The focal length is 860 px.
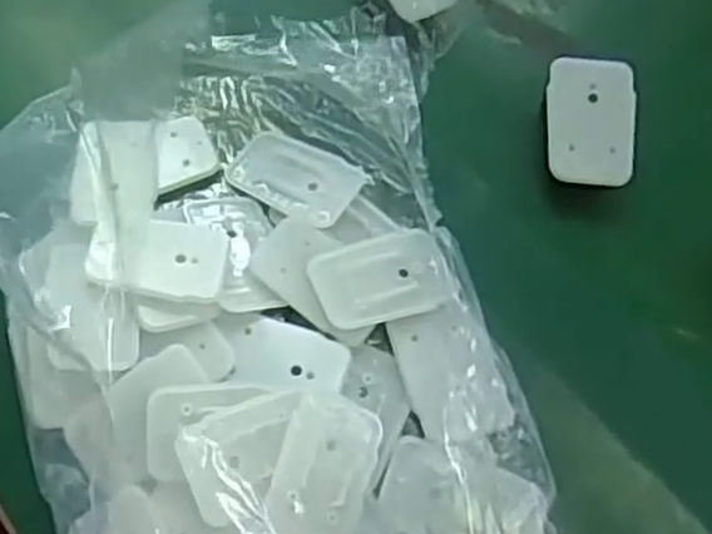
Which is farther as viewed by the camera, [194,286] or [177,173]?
[177,173]

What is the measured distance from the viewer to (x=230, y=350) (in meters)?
0.41

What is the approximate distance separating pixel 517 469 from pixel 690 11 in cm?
52.2

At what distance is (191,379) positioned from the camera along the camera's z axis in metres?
0.39

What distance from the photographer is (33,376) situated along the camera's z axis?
384 mm

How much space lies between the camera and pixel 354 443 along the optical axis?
0.39 m

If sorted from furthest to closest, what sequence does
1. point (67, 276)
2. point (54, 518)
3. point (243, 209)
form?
point (243, 209) > point (67, 276) > point (54, 518)

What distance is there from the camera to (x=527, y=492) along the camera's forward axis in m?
0.41

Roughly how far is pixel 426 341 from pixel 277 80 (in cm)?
17.2

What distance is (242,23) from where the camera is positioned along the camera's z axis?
460 millimetres

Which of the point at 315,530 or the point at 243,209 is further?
the point at 243,209

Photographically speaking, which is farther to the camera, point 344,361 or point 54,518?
point 344,361

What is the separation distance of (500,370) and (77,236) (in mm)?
214

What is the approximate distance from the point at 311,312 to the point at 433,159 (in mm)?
126

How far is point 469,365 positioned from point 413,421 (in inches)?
1.49

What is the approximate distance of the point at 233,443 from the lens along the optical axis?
374mm

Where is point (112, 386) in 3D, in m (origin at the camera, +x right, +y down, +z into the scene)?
(-0.112, 0.055, 0.383)

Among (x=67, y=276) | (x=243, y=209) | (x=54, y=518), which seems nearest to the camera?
(x=54, y=518)

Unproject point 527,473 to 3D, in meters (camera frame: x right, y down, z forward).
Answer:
(0.074, 0.092, 0.411)

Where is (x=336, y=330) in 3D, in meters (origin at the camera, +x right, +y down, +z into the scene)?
(-0.011, 0.030, 0.419)

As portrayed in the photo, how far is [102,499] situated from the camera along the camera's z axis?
36.6 cm

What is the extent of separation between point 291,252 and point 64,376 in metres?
0.13

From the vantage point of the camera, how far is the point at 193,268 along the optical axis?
0.41m
